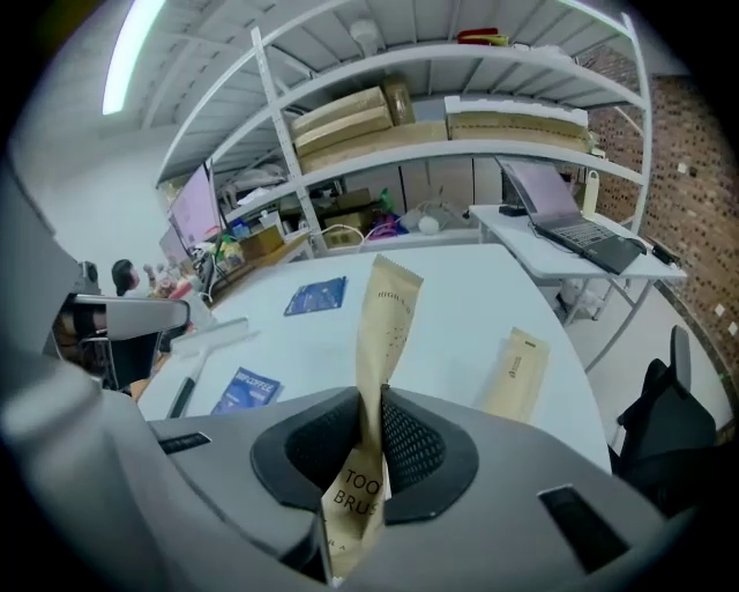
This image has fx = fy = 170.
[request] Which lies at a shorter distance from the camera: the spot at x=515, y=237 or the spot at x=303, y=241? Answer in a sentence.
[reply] I'd say the spot at x=515, y=237.
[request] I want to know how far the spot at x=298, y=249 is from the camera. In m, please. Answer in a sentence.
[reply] The depth is 0.947 metres.
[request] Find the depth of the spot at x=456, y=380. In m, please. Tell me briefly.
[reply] Roughly 0.177 metres.
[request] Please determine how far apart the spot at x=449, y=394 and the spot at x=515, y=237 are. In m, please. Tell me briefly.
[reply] ~0.524 metres
